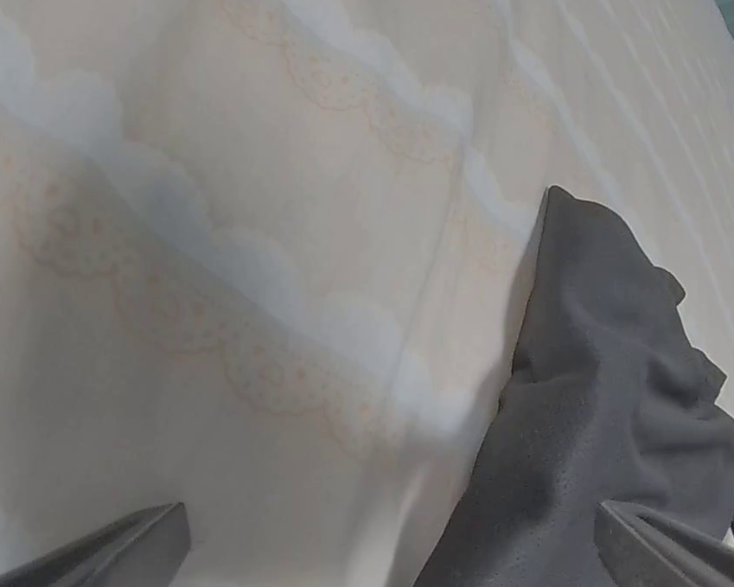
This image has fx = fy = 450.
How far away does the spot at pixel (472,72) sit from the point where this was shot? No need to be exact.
0.16 m
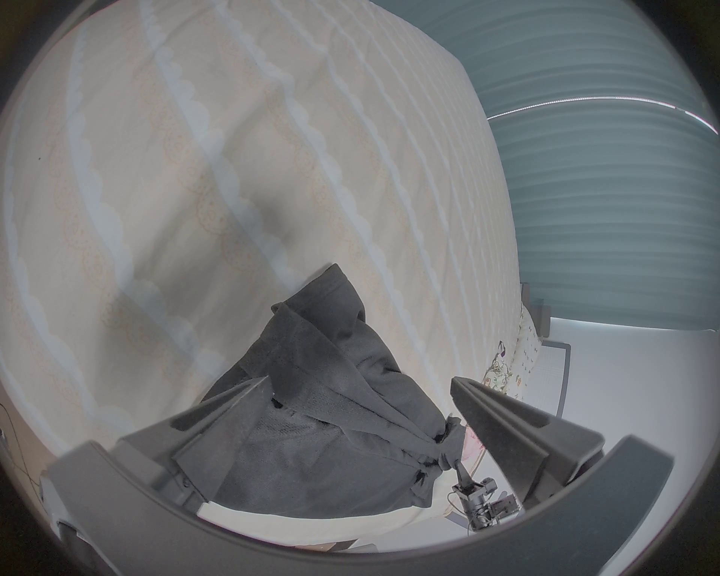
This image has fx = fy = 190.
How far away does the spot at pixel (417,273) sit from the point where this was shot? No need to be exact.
0.23 m
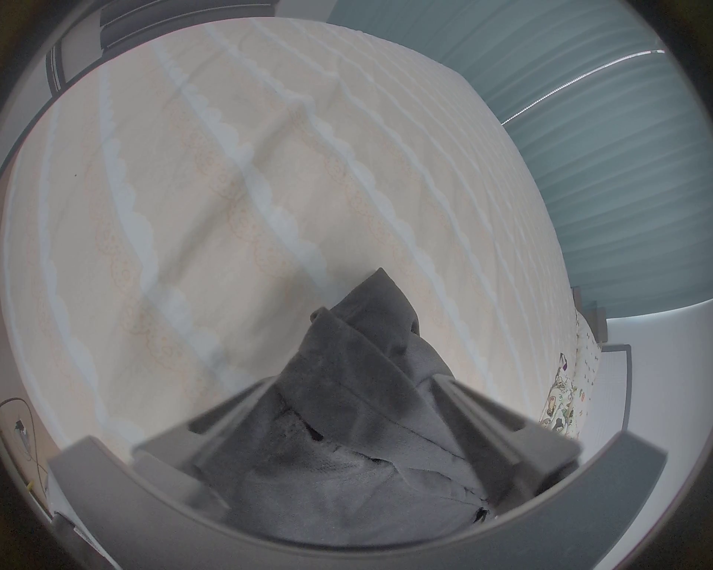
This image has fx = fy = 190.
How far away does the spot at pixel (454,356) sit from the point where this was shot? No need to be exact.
0.16 m
